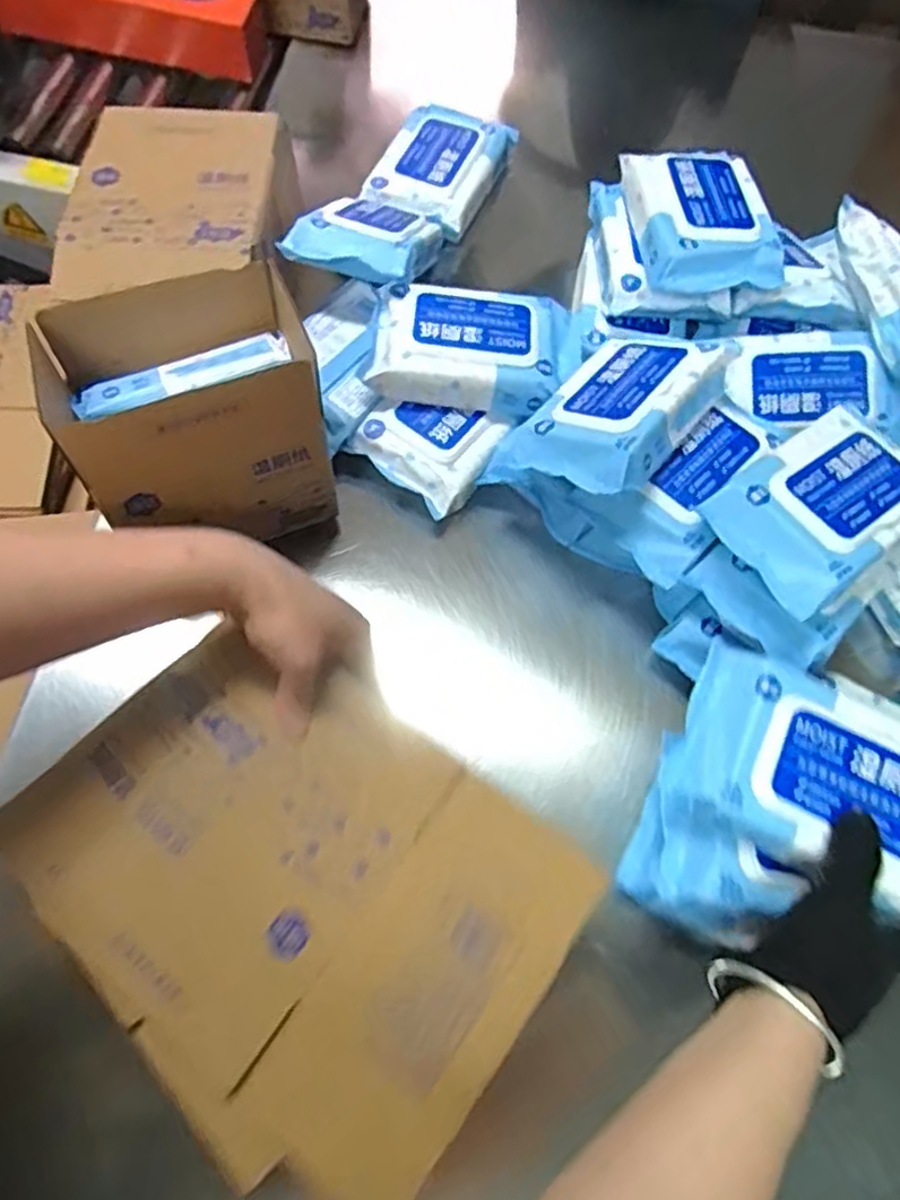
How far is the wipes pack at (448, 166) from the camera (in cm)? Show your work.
Opposite edges: (504, 124), (445, 237)
Actual size ≈ 12.8 cm
Apparent size = √((504 - 445)² + (237 - 124)²) = 127 px
Focal length ≈ 720 px
Depth = focal length × actual size / apparent size = 720 × 12.8 / 127 = 72.6 cm
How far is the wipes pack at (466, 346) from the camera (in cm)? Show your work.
Opposite edges: (376, 333), (559, 367)
Actual size ≈ 15.4 cm
Apparent size = √((559 - 376)² + (367 - 333)²) = 186 px
Depth = focal length × actual size / apparent size = 720 × 15.4 / 186 = 59.6 cm
